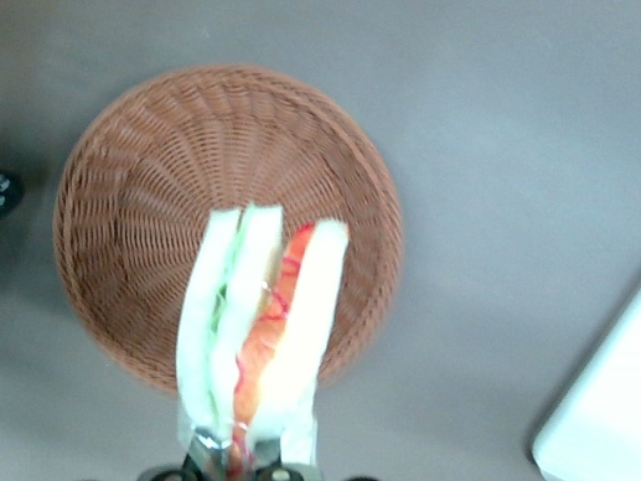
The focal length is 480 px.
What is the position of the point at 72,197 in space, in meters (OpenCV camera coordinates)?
(-0.204, -0.035, 0.387)

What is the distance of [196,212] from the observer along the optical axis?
0.431 m

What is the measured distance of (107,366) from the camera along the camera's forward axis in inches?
18.61

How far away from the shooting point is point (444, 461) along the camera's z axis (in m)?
0.512

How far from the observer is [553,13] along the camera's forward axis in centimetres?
43.2

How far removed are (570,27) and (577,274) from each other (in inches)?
8.96

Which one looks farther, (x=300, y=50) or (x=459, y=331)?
(x=459, y=331)

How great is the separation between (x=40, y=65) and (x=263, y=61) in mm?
196

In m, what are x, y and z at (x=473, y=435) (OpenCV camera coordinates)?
(0.161, 0.207, 0.508)

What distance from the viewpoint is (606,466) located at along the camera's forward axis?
51.8 centimetres

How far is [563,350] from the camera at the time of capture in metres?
0.494

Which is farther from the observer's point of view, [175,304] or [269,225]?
[175,304]

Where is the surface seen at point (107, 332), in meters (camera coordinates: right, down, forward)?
(-0.188, 0.081, 0.414)

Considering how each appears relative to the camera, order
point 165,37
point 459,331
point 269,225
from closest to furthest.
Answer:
point 269,225, point 165,37, point 459,331

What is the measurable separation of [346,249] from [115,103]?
23.1 cm

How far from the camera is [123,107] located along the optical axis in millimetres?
380

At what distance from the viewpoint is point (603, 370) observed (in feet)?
1.627

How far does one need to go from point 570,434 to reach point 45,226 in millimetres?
570

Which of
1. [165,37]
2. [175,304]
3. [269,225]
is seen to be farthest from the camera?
[175,304]

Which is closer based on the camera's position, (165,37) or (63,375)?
(165,37)

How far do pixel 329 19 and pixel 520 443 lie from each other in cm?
46.6

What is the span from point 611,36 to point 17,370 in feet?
2.114

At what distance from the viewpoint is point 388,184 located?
0.395 metres
